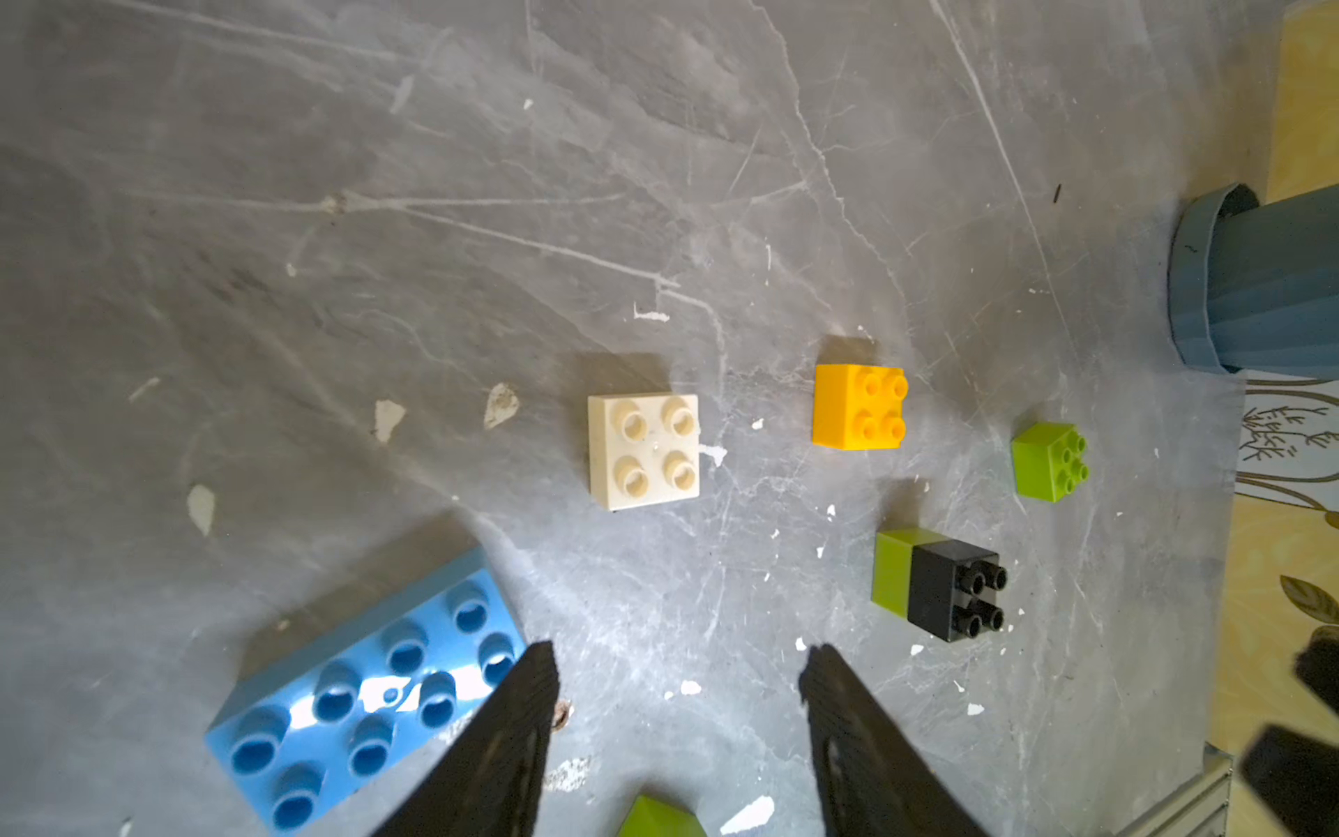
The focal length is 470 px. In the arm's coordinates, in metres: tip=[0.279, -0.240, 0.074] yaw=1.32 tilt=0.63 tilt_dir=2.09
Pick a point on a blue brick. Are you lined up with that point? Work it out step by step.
Blue brick: at (314, 727)
Going straight down, the gripper lands at: (577, 561)
Gap right in the image ≈ -0.068 m
Gap up in the image ≈ -0.021 m
Image right, in the arm's axes = (cos(yaw), sin(yaw)) = (cos(1.32), sin(1.32)) = (0.248, 0.969)
Image up, in the arm's axes = (-sin(yaw), cos(yaw)) = (-0.969, 0.248)
Move = gap right · image right + gap up · image up = -0.068 · (0.248, 0.969) + (-0.021) · (-0.969, 0.248) = (0.003, -0.071) m
New position = tip + move = (0.279, -0.240) + (0.003, -0.071) = (0.282, -0.311) m
Length of the move = √(0.003² + (-0.071)²) = 0.071 m
Lined up (within 0.02 m)? 0.071 ≥ 0.02, so no
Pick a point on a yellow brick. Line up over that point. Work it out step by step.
Yellow brick: at (858, 393)
Going straight down, the gripper lands at: (577, 561)
Gap right in the image ≈ 0.105 m
Gap up in the image ≈ 0.052 m
Image right, in the arm's axes = (cos(yaw), sin(yaw)) = (cos(1.32), sin(1.32)) = (0.248, 0.969)
Image up, in the arm's axes = (-sin(yaw), cos(yaw)) = (-0.969, 0.248)
Move = gap right · image right + gap up · image up = 0.105 · (0.248, 0.969) + 0.052 · (-0.969, 0.248) = (-0.024, 0.115) m
New position = tip + move = (0.279, -0.240) + (-0.024, 0.115) = (0.255, -0.125) m
Length of the move = √((-0.024)² + 0.115²) = 0.117 m
Lined up to begin with (within 0.02 m)? 0.117 ≥ 0.02, so no
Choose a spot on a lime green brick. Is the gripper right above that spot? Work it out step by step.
Lime green brick: at (1048, 448)
Going straight down, the gripper lands at: (577, 561)
Gap right in the image ≈ 0.250 m
Gap up in the image ≈ 0.023 m
Image right, in the arm's axes = (cos(yaw), sin(yaw)) = (cos(1.32), sin(1.32)) = (0.248, 0.969)
Image up, in the arm's axes = (-sin(yaw), cos(yaw)) = (-0.969, 0.248)
Move = gap right · image right + gap up · image up = 0.250 · (0.248, 0.969) + 0.023 · (-0.969, 0.248) = (0.040, 0.248) m
New position = tip + move = (0.279, -0.240) + (0.040, 0.248) = (0.319, 0.008) m
Length of the move = √(0.040² + 0.248²) = 0.251 m
Lined up (within 0.02 m)? 0.251 ≥ 0.02, so no
